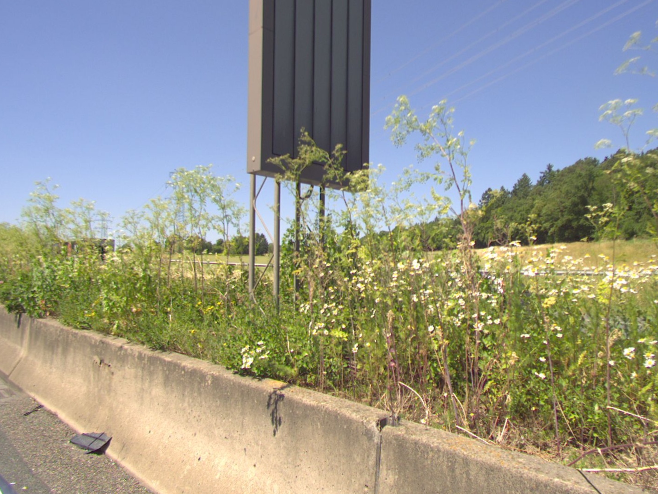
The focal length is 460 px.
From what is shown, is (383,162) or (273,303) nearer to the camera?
(383,162)

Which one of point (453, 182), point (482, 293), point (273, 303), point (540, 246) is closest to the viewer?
point (540, 246)

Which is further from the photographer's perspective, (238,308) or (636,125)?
(238,308)

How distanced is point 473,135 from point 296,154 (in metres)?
1.17

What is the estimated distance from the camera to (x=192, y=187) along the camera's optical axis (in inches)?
190

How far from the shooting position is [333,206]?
3.35m

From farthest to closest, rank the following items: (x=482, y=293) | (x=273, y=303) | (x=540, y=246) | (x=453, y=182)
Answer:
(x=273, y=303), (x=453, y=182), (x=482, y=293), (x=540, y=246)

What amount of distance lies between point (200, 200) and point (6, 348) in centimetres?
405

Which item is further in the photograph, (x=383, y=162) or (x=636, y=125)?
(x=383, y=162)

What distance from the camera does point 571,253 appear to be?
195 cm

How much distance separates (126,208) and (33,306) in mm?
2596

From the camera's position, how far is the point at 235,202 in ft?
16.4

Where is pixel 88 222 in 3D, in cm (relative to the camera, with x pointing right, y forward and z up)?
(-338, 674, 34)

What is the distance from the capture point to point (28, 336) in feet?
19.7

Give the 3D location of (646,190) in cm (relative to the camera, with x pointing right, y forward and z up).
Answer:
(113, 157, 19)

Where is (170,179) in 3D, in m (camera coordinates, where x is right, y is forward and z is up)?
(-1.78, 5.35, 0.74)

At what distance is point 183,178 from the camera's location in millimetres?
5398

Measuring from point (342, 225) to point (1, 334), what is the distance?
6.32 meters

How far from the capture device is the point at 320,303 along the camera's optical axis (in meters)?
4.29

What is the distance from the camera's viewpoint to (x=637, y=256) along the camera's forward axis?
63.6 inches

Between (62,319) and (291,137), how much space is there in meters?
3.31

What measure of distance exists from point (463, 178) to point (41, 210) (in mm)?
6130

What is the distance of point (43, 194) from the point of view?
655cm
